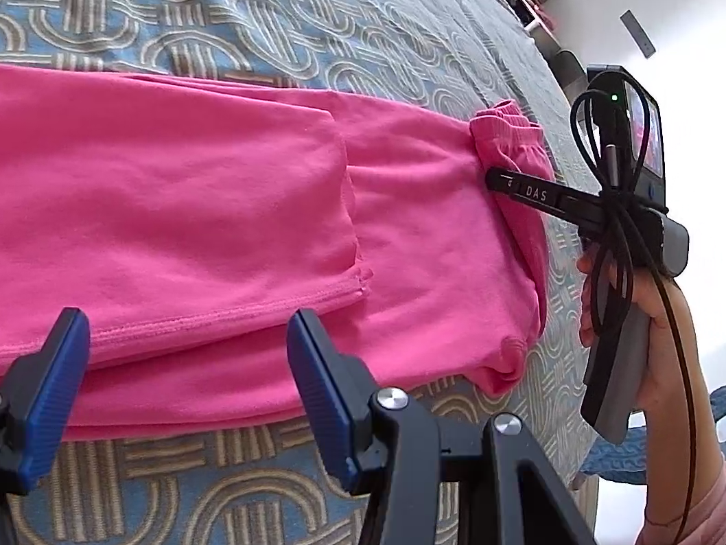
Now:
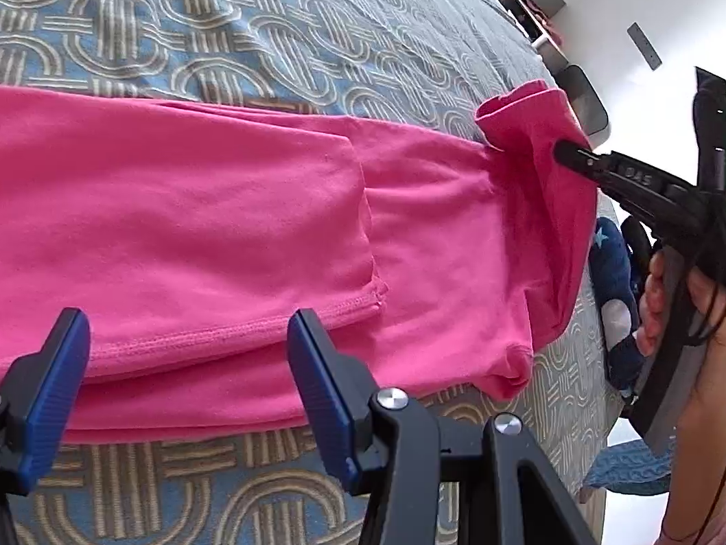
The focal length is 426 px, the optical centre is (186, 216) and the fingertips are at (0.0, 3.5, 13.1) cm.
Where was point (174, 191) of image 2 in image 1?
[139, 168]
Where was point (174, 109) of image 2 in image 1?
[142, 82]
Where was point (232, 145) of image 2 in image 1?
[204, 120]
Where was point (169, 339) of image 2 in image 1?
[127, 329]
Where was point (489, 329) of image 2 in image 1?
[483, 317]
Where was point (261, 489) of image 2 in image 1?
[234, 489]
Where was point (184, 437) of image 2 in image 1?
[149, 434]
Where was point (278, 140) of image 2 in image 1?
[255, 114]
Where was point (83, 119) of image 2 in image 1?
[44, 93]
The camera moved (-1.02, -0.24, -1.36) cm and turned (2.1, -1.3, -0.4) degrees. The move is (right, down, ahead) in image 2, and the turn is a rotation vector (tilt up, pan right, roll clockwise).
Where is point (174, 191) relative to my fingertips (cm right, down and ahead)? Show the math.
Same point in image 1: (139, 168)
Lens distortion: small
Corrected for the turn = (139, 168) rotated by (-2.1, 1.3, 0.4) degrees = (149, 184)
Disparity in x = 149 - 174 = -25 px
Pixels from centre = 149 - 186 = -37 px
Depth = (focal length * move right - pixels from centre * move ahead) / disparity = (426 * (-1.02) - (-37) * (-1.36)) / (-25) = (-434.52 - 50.32) / (-25) = -484.84 / (-25) = 19.4 cm
Right of the camera = (x - centre x) * depth / focal length = (174 - 186) * 19.4 / 426 = -0.5 cm
Down from the camera = (y - centre y) * depth / focal length = (191 - 216) * 19.4 / 426 = -1.1 cm
From the fingertips = (right, down, depth) - fingertips = (-0.5, -1.1, 19.4) - (0.0, 3.5, 13.1) = (-0.5, -4.6, 6.3) cm
Would closing now pinch that exact spot? no
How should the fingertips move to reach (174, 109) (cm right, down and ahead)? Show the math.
Same point in image 1: (142, 82)
Lens distortion: too large to triangulate
Estimated depth ≈ 19.4 cm
Right of the camera = (x - centre x) * depth / focal length = (174 - 186) * 19.4 / 426 = -0.5 cm
Down from the camera = (y - centre y) * depth / focal length = (109 - 216) * 19.4 / 426 = -4.9 cm
From the fingertips = (right, down, depth) - fingertips = (-0.5, -4.9, 19.4) - (0.0, 3.5, 13.1) = (-0.5, -8.4, 6.3) cm
Would closing now pinch that exact spot? no
